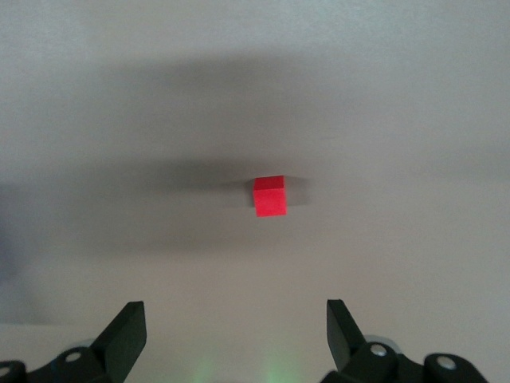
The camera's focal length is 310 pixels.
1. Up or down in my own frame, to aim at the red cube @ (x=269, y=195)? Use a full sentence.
Going by the hand-eye camera, the hand must shift toward the red cube @ (x=269, y=195) up.
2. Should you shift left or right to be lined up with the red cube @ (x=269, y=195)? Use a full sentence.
In the photo, the red cube @ (x=269, y=195) is found to the right of the gripper.
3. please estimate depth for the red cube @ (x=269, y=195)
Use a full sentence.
The distance between the camera and the red cube @ (x=269, y=195) comes out to 13.7 inches.
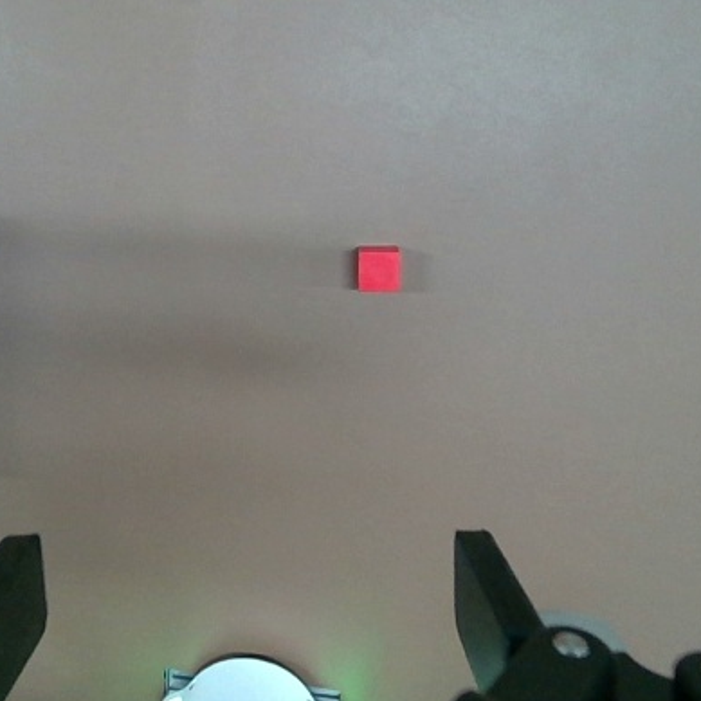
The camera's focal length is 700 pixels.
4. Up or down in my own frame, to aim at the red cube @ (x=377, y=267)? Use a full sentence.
Going by the hand-eye camera, the hand must shift toward the red cube @ (x=377, y=267) up.
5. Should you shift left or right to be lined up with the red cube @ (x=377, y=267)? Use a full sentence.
In the photo, the red cube @ (x=377, y=267) is found to the right of the gripper.
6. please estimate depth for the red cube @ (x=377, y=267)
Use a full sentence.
The distance between the camera and the red cube @ (x=377, y=267) comes out to 23.5 inches.
